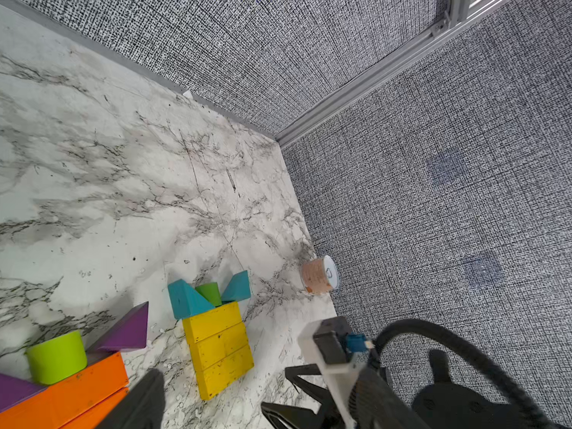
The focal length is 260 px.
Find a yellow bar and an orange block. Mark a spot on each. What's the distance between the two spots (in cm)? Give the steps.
Yellow bar: at (203, 325), depth ~ 31.4 cm
Orange block: at (22, 426), depth ~ 17.0 cm
Difference across the image ~ 9.3 cm
Depth difference = 31.4 - 17.0 = 14.4 cm
Straight-line distance = sqrt(difference across the image**2 + depth difference**2) = sqrt(9.3**2 + 14.4**2) = 17.1 cm
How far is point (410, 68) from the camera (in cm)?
60.9
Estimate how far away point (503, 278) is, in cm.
53.6
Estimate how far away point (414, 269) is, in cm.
61.8
